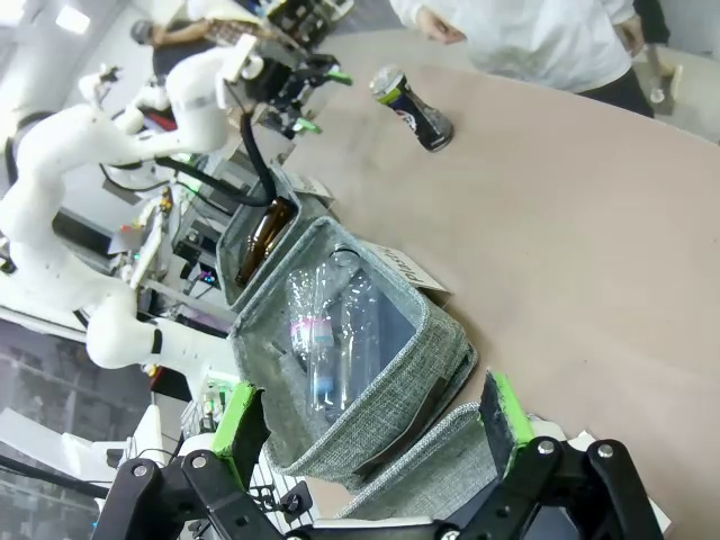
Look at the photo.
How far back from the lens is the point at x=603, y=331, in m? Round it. 0.31 meters
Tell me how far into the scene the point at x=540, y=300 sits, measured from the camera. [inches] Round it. 14 inches
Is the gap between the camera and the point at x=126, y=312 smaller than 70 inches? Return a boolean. True
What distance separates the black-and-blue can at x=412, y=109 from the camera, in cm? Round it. 52 centimeters
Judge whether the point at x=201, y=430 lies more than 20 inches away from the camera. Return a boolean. True
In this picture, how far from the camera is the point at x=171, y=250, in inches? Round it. 90 inches
